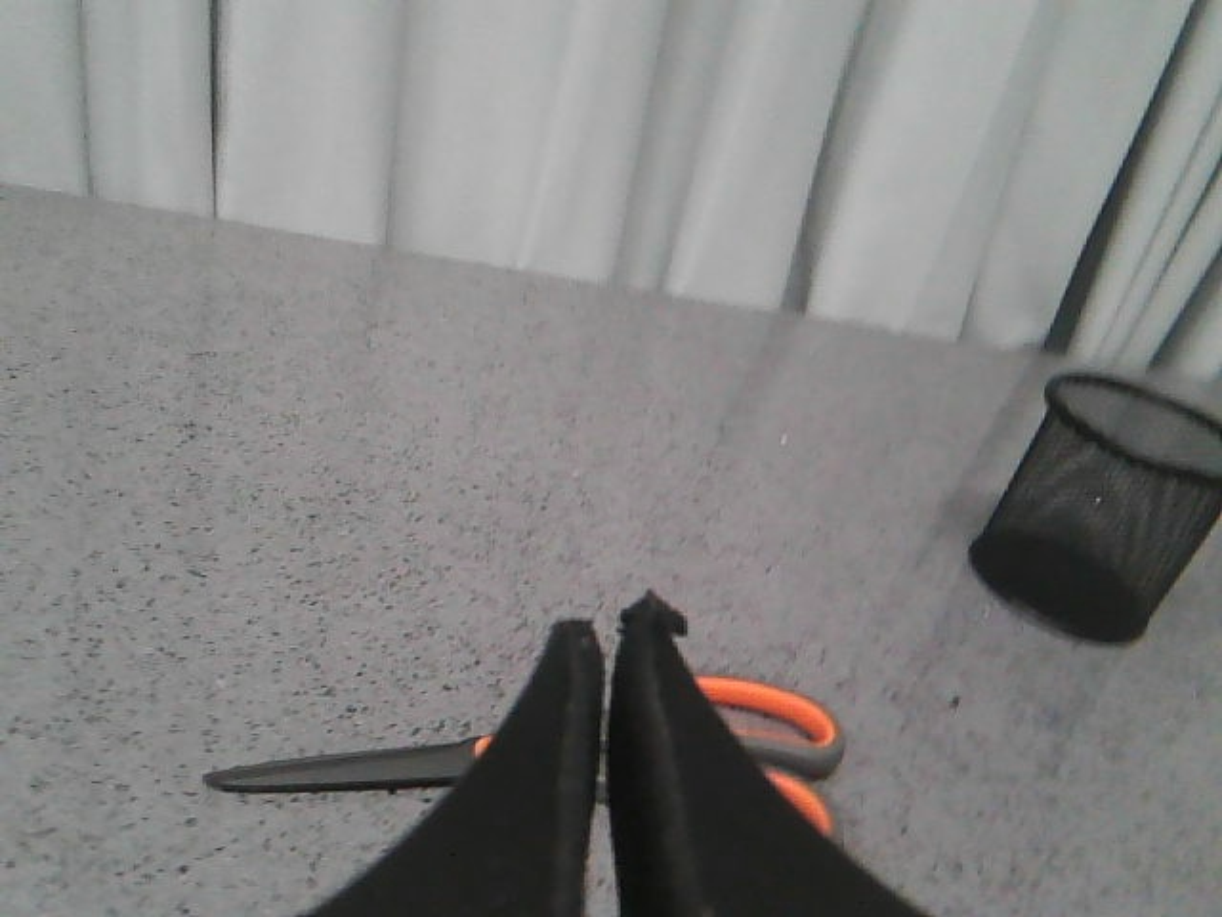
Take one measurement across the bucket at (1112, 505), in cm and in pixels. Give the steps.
Real size ≈ 12.1 cm
Edge pixels: (1052, 625), (1161, 392)
Apparent size = √((1161 − 1052)² + (625 − 392)²) = 257 px
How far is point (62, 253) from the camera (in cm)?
51.4
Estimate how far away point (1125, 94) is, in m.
0.671
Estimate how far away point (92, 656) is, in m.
0.295
